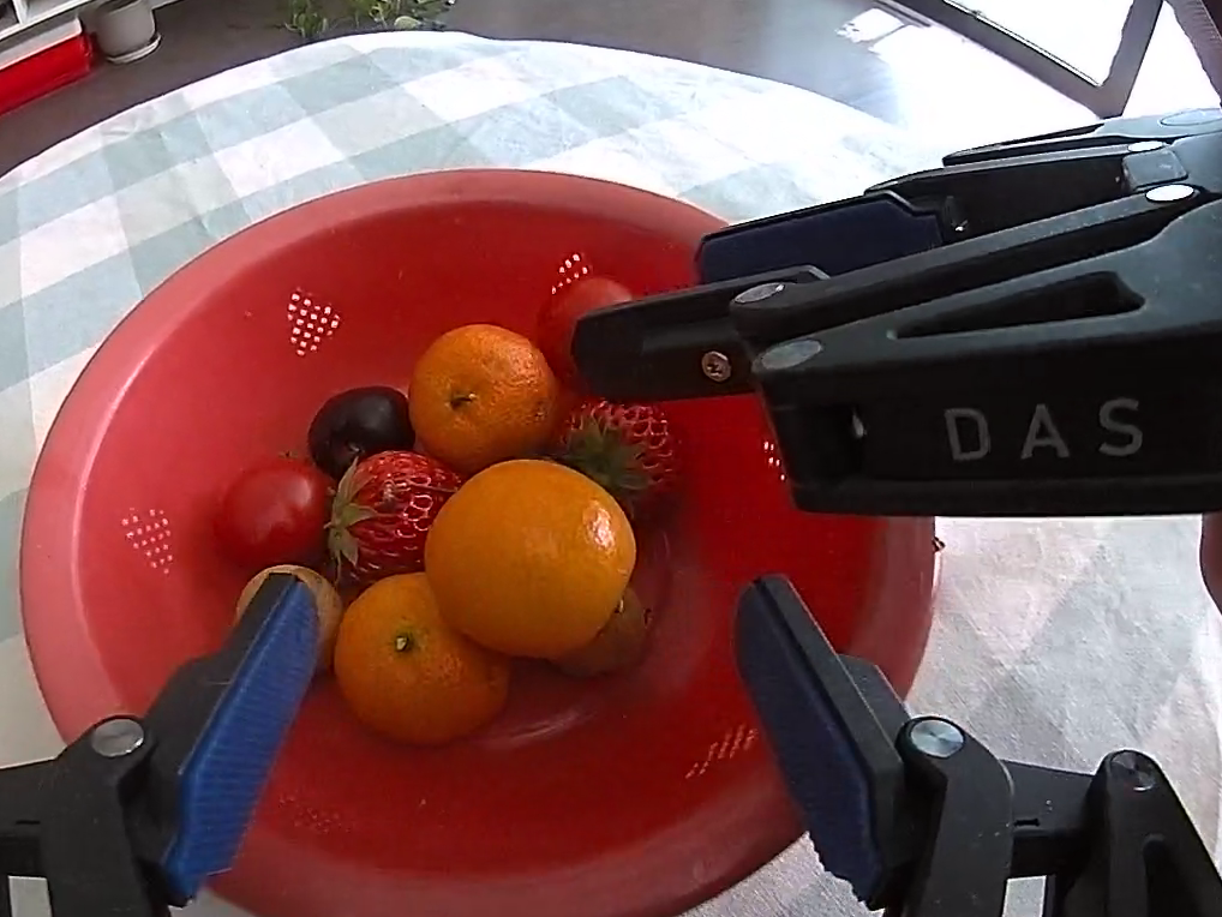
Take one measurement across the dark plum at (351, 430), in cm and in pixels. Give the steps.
Real size ≈ 2.9 cm
Opposite edges: (308, 449), (408, 407)
Apparent size = sqrt((408 - 308)^2 + (449 - 407)^2) = 108 px
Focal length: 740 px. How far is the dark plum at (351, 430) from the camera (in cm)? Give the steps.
Depth = focal length * real size / apparent size = 740 * 2.9 / 108 = 19.9 cm
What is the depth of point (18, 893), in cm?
11.9
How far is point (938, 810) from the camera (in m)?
0.058
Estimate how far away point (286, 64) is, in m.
0.391
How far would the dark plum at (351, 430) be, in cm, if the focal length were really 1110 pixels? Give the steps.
Depth = focal length * real size / apparent size = 1110 * 2.9 / 108 = 29.8 cm
